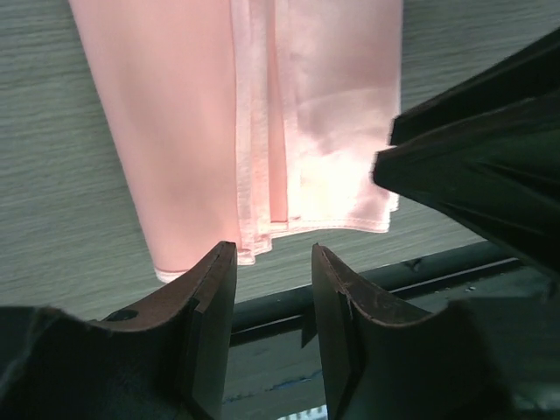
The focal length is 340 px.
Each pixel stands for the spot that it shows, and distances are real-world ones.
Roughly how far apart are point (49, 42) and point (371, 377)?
0.607ft

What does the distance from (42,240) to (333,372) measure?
0.181 m

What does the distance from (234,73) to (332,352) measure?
0.446 ft

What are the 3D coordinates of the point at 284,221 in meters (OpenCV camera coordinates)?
(0.002, 0.006, 0.216)

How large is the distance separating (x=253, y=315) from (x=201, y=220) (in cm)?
10.3

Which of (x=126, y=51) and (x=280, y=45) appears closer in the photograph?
(x=126, y=51)

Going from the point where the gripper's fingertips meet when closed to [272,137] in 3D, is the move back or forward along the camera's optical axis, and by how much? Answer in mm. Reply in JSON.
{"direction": "forward", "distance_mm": 42}

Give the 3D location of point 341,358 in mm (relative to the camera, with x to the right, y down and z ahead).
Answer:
(14, 35, 81)

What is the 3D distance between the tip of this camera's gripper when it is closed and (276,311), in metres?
0.133

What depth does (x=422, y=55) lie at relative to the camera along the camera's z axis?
0.199 meters

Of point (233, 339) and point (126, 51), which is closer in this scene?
point (126, 51)

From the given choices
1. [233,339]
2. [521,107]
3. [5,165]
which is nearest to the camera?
[521,107]

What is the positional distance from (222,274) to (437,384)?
7.9 centimetres

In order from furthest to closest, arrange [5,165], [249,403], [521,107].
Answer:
[249,403] > [5,165] > [521,107]

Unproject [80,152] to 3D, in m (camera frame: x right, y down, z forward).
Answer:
(-0.104, -0.031, 0.177)

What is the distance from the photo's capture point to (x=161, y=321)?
2.69 inches

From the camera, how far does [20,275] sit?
198 mm

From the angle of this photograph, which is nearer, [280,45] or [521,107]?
[521,107]

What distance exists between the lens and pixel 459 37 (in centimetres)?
19.9

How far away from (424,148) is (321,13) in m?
0.100

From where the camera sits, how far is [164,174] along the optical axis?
0.583 ft

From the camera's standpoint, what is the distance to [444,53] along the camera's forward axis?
20.2cm

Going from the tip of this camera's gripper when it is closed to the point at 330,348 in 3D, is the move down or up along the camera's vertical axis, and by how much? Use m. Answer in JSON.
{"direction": "down", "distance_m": 0.022}

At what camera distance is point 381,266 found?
0.876ft

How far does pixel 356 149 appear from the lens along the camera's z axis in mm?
206

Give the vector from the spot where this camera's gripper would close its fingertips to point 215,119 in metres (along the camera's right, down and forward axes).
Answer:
(-0.030, -0.065, 0.026)

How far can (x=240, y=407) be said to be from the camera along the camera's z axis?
296 millimetres
